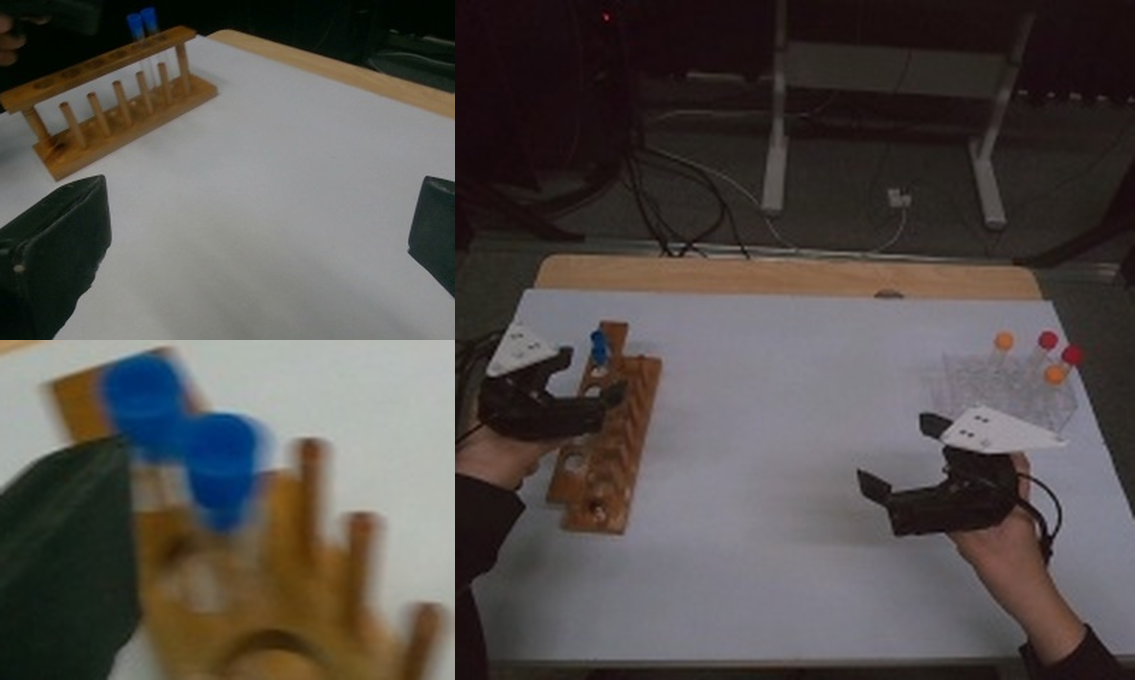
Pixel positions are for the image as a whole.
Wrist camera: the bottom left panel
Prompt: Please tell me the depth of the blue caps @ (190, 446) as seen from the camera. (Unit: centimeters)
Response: About 13.8 cm from the camera.

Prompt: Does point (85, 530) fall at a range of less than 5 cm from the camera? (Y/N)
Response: N

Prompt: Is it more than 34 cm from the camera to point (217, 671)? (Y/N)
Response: N

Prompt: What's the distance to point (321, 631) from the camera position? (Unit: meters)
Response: 0.227 m, roughly.

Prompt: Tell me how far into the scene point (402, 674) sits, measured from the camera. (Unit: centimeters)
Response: 18.5 cm.

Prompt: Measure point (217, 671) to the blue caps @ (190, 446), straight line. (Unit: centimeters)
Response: Approximately 10.3 cm.

